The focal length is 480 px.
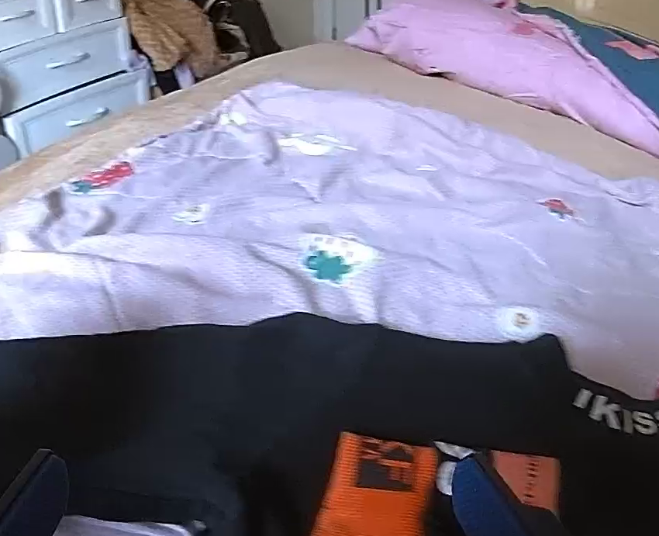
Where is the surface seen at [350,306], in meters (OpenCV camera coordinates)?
(0.015, 0.028, 0.342)

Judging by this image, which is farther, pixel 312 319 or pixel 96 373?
pixel 312 319

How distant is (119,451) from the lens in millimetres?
211

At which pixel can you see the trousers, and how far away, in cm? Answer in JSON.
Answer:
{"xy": [188, 421], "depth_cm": 23.4}

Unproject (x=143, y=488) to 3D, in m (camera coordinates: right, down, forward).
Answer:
(-0.086, 0.103, 0.194)

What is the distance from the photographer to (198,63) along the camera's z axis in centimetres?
155.1

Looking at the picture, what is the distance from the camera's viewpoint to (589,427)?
256 mm

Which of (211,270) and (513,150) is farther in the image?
(513,150)

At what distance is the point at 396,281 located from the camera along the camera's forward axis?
1.191 feet

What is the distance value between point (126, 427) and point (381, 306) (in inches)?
7.67

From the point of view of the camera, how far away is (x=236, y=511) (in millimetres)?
187

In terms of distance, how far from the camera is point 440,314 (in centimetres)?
34.5

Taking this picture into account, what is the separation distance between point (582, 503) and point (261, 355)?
0.681 ft

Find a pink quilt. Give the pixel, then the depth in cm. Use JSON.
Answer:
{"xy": [521, 57], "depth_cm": 96.0}

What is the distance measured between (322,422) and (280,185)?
297mm

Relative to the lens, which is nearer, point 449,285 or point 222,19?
point 449,285

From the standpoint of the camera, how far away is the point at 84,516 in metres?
0.190

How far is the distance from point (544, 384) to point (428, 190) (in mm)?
267

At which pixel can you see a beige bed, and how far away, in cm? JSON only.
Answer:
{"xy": [79, 157], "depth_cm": 56.5}

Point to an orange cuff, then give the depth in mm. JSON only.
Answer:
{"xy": [370, 530], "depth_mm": 198}

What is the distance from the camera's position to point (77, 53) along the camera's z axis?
4.121 ft
